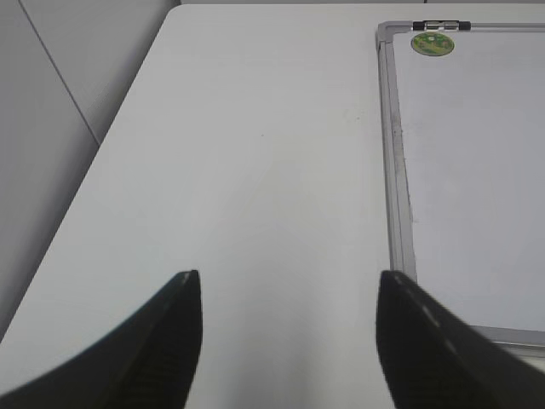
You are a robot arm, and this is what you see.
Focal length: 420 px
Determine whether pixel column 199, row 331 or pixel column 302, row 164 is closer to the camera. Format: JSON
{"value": "pixel column 199, row 331"}

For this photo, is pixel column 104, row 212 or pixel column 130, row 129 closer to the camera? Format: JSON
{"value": "pixel column 104, row 212"}

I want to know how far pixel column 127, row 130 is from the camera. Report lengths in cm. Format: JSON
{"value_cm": 52.2}

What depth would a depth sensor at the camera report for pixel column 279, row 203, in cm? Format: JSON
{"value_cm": 43.4}

